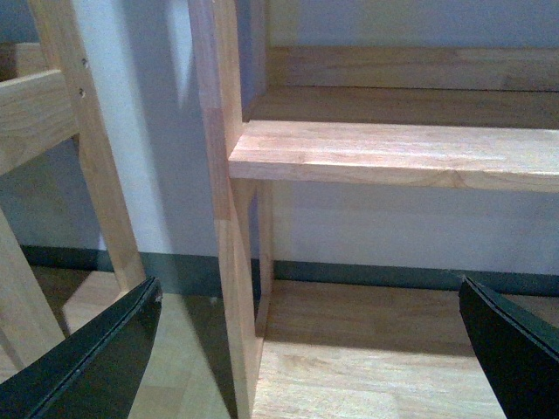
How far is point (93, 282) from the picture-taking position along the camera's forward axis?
0.781 metres

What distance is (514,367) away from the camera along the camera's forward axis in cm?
7.8

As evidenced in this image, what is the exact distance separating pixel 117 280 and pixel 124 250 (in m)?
0.080

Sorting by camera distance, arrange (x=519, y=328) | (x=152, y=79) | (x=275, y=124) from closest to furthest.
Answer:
(x=519, y=328) → (x=275, y=124) → (x=152, y=79)

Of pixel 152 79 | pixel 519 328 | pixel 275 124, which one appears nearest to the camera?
pixel 519 328

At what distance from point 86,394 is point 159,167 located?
23.90 inches

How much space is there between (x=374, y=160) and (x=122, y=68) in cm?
45.7

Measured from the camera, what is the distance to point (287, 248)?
28.28 inches

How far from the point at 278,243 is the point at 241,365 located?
0.312m

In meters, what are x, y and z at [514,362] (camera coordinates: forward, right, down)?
(0.078, 0.053, 0.034)

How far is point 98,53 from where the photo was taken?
0.535 meters

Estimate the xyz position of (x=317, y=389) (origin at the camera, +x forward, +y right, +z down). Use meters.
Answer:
(0.561, 0.061, 0.287)

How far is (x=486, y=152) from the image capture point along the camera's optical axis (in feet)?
0.978

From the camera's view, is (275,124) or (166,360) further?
(166,360)

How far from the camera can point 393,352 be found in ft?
2.025

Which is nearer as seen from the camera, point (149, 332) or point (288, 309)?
point (149, 332)

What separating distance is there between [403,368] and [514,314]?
585 millimetres

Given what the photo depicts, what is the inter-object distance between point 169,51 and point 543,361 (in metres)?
0.576

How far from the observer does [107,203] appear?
616 millimetres

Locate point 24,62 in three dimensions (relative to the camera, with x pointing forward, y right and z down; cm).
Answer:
(51.8, -38.3, -22.7)

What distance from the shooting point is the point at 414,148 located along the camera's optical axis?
0.303 m

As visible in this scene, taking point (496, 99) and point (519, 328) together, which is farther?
point (496, 99)

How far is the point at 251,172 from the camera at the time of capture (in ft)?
0.925
